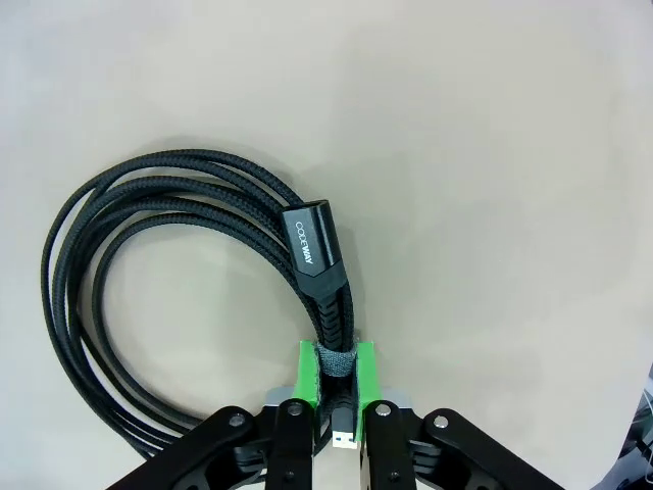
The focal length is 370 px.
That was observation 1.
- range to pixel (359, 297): 0.154 m
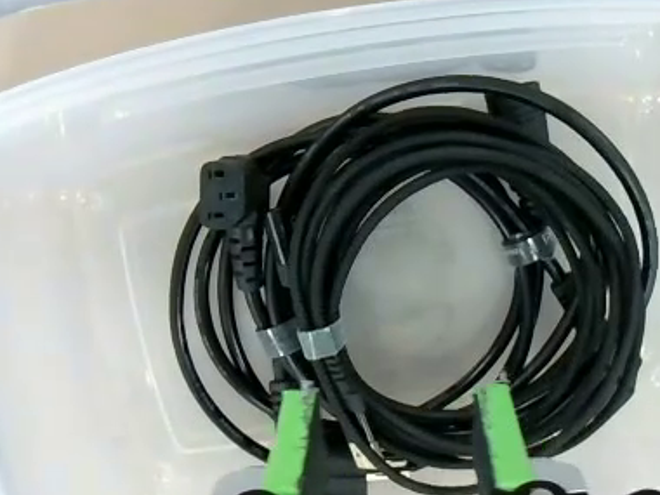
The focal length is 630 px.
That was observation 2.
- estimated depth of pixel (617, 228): 0.210 m
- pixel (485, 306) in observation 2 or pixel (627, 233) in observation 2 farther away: pixel (485, 306) in observation 2
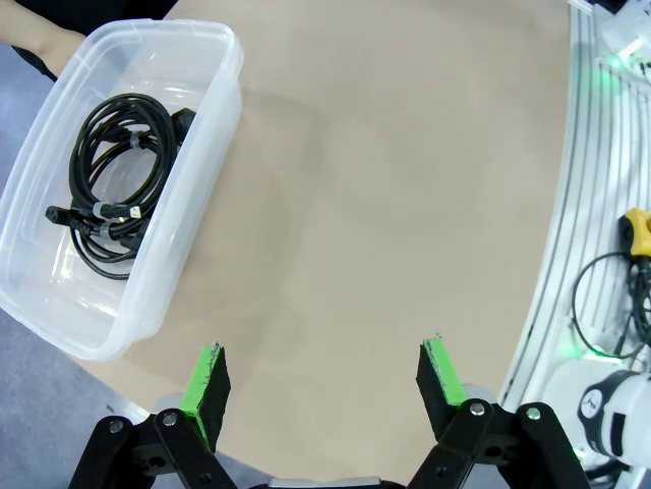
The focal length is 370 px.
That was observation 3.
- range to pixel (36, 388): 1.224 m
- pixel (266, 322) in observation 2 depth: 0.247 m
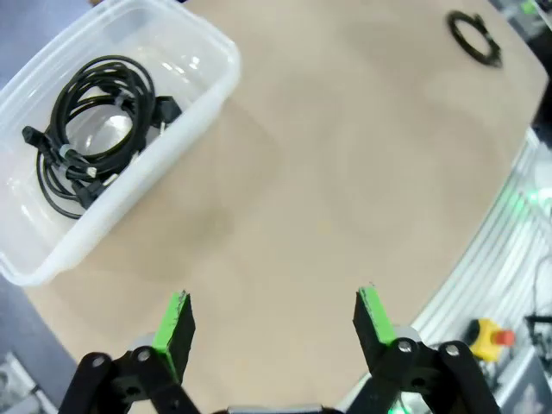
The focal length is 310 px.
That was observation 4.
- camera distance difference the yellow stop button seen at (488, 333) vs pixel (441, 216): 0.079 m
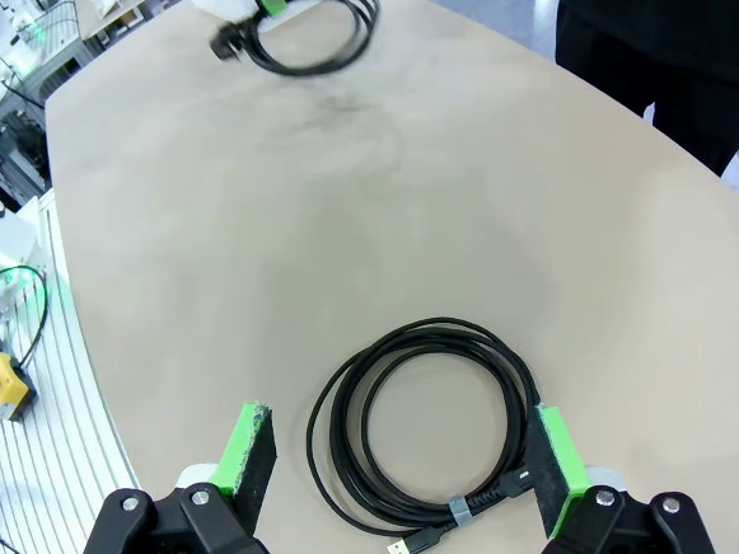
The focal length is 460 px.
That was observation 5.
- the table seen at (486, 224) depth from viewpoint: 0.383 m
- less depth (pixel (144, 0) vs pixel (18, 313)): pixel (18, 313)
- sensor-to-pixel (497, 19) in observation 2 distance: 0.165 m
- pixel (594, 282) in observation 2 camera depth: 0.225 m
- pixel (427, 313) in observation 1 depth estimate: 0.156 m
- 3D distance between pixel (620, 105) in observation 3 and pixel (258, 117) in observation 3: 0.748 m
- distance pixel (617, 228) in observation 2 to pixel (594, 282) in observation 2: 0.025 m
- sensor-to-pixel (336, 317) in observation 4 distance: 0.376 m
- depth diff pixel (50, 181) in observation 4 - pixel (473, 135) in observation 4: -0.146 m
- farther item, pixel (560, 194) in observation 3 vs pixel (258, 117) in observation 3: pixel (560, 194) in observation 3
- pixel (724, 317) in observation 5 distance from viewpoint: 0.297 m
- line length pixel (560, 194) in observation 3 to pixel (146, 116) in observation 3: 0.616 m
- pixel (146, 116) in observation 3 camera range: 0.334 m
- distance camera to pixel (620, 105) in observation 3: 0.562 m
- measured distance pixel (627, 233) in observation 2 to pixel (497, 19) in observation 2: 0.096 m
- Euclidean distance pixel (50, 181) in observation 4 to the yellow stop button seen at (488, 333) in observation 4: 0.799 m
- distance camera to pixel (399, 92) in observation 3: 0.407 m
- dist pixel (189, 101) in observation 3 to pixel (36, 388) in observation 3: 1.629 m
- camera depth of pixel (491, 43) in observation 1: 0.121 m
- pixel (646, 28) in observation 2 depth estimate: 0.181 m
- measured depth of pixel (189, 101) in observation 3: 0.403 m
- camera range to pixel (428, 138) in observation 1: 0.134 m
